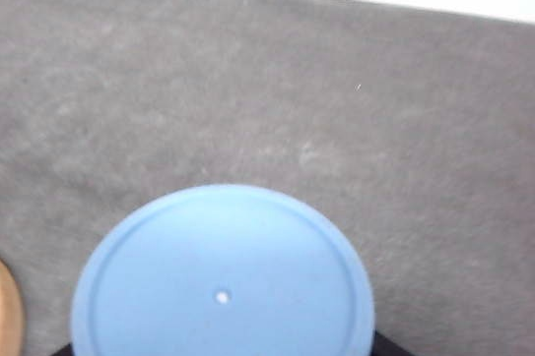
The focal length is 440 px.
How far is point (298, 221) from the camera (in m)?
0.09
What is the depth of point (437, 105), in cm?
28.4
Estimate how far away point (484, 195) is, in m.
0.24
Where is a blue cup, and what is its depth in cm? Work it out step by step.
Pixel: (223, 320)
Endpoints: (71, 327), (373, 327)
Size in pixels = 373 - 71 = 302 px
Actual size ≈ 5.5 cm
Distance from the camera = focal length × actual size / size in pixels = 440 × 5.5 / 302 = 8.0 cm
